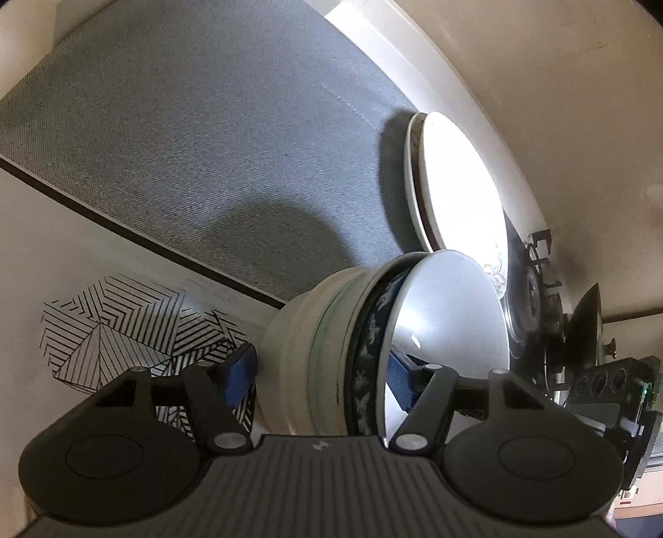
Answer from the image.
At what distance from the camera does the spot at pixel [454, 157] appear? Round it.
The depth is 35 cm.
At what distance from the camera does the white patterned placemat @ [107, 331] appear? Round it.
The depth is 11 cm.
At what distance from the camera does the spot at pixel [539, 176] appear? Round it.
The depth is 53 cm.
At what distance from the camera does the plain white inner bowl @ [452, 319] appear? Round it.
The depth is 17 cm.
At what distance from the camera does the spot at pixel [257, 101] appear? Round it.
The depth is 18 cm.
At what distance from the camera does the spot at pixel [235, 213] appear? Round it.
The depth is 17 cm.
